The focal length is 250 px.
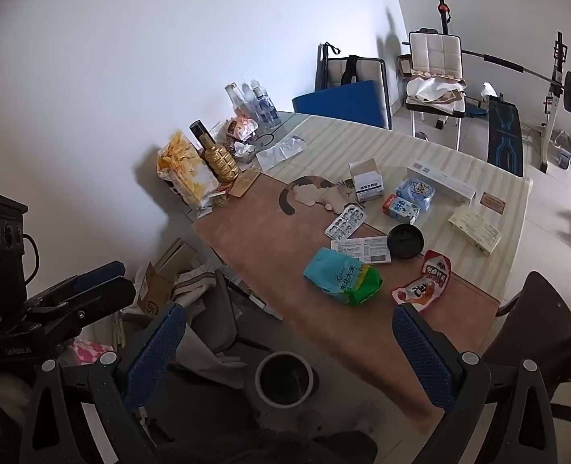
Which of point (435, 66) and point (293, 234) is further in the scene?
point (435, 66)

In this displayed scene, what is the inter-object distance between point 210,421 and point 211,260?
75.2 cm

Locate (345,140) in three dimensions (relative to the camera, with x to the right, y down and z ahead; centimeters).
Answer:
(22.2, -33.7, 86.5)

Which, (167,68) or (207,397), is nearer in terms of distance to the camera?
(167,68)

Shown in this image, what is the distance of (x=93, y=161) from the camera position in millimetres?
691

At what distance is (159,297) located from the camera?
2.969 ft

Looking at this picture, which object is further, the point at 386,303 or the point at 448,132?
the point at 448,132

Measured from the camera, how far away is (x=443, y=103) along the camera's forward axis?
1198mm

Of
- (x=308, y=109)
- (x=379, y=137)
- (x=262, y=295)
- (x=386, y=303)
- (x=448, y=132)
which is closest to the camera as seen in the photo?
(x=386, y=303)

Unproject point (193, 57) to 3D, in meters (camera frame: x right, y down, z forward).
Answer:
(-0.352, -0.677, 0.751)

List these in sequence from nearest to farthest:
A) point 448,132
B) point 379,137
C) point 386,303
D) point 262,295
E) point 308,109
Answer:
point 386,303
point 262,295
point 379,137
point 308,109
point 448,132

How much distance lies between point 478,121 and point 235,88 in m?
2.00

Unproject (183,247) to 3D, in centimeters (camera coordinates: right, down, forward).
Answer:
(-48.8, 7.6, 113.8)

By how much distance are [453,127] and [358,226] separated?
1.70m

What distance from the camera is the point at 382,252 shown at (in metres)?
0.58

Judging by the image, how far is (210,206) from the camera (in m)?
0.90

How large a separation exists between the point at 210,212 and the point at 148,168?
0.32 metres

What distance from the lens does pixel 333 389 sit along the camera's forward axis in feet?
3.38

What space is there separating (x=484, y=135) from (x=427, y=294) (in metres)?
1.82

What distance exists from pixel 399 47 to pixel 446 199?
5.866ft

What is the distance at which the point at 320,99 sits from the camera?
117.7cm

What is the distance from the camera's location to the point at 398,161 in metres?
0.72

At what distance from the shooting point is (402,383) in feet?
1.32
